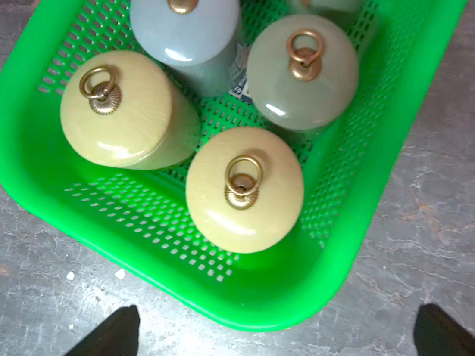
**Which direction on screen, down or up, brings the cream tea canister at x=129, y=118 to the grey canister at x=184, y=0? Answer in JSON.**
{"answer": "up"}

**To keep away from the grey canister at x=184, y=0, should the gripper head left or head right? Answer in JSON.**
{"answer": "right"}

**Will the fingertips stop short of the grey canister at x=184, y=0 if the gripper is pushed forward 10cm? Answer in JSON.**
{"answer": true}

